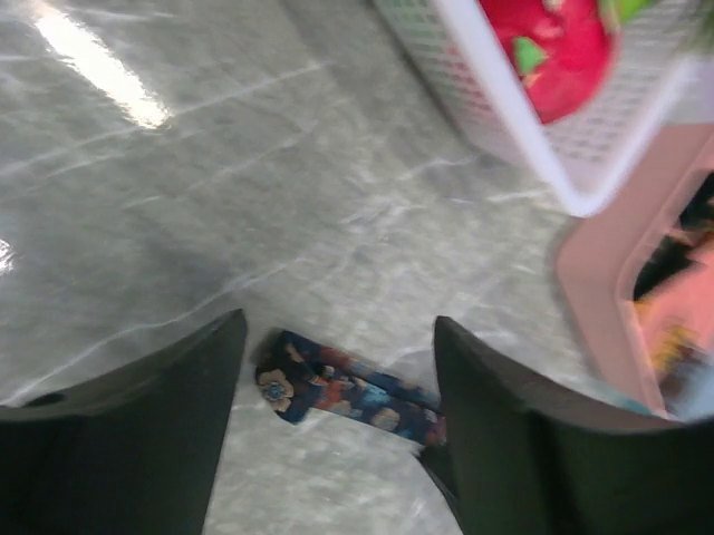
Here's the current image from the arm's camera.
(1) Given pixel (363, 279) and pixel (215, 409), return the one farther from the camera.
Solution: Pixel (363, 279) is further.
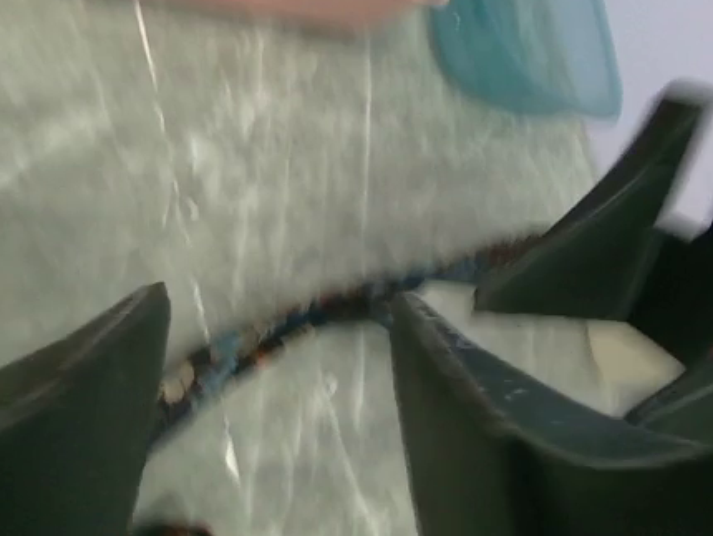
(2) Given pixel (370, 263) and pixel (229, 282), return the one farther from the camera.
Solution: Pixel (370, 263) is further.
